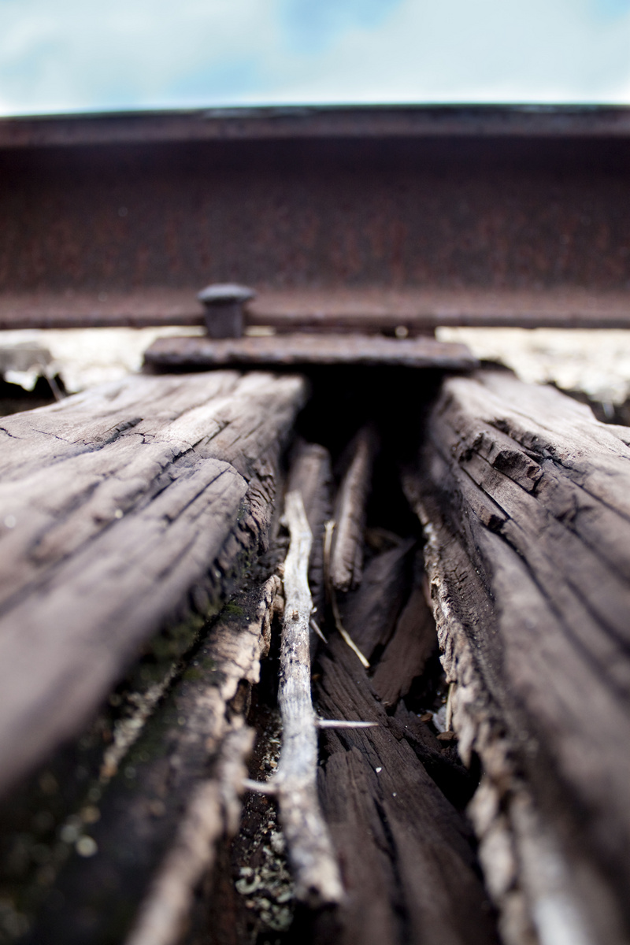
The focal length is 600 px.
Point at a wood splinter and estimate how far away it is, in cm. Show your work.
Location: (302, 729)
Edge pixels: (290, 494), (310, 906)
Size in pixels = sqrt((310 - 290)^2 + (906 - 494)^2) = 412 px
Real size: about 12.0 cm
Depth = focal length * real size / size in pixels = 600 * 12.0 / 412 = 17.5 cm
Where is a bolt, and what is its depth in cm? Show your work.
Location: (225, 309)
Edge pixels: (222, 337), (227, 283)
Size in pixels = sqrt((227 - 222)^2 + (337 - 283)^2) = 54 px
Real size: about 3.4 cm
Depth = focal length * real size / size in pixels = 600 * 3.4 / 54 = 37.8 cm
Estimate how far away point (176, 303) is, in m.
0.422
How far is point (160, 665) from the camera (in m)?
0.157
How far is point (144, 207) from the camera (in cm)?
43.5
